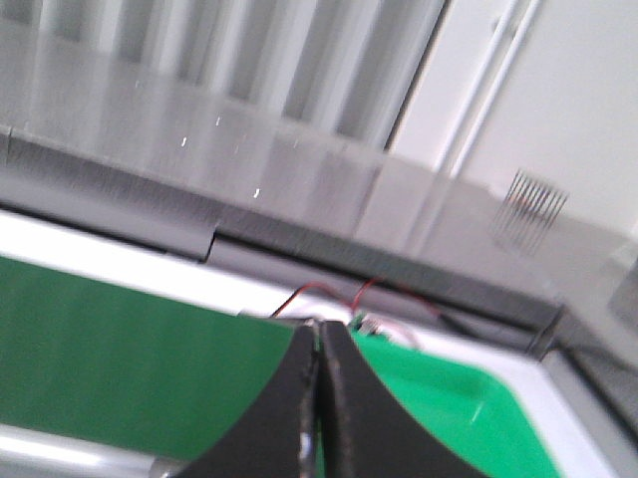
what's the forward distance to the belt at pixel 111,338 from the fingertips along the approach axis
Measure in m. It's 0.188 metres.
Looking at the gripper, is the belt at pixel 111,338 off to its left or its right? left
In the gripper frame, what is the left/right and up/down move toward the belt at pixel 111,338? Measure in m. Shift 0.143 metres left and 0.117 metres down.
